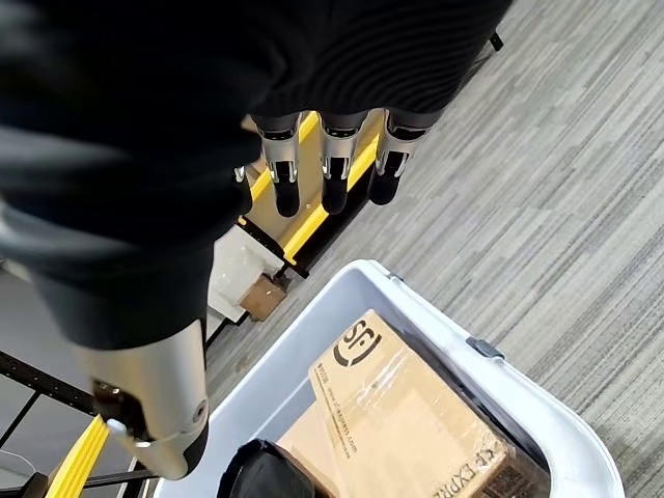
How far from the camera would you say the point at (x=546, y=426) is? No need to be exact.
14 centimetres
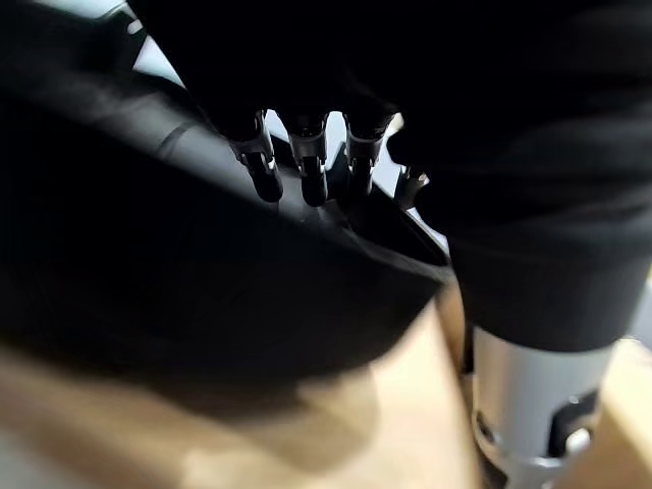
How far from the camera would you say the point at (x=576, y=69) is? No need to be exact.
4 centimetres
